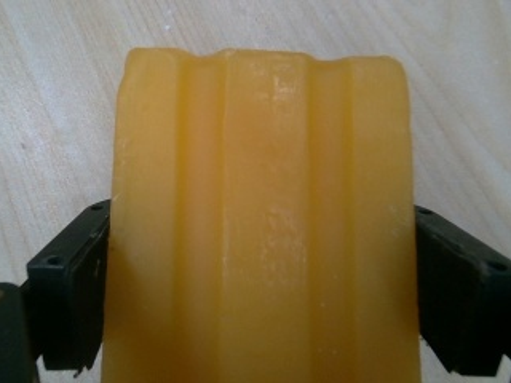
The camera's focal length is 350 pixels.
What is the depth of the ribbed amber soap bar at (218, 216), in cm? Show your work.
Physical size ~ 6.7 cm
Edges: (112, 216), (412, 216)
Apparent size = 412 - 112 = 300 px
Distance = focal length * physical size / apparent size = 350 * 6.7 / 300 = 7.8 cm
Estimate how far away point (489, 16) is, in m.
0.12
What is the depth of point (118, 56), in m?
0.11
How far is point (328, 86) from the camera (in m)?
0.08
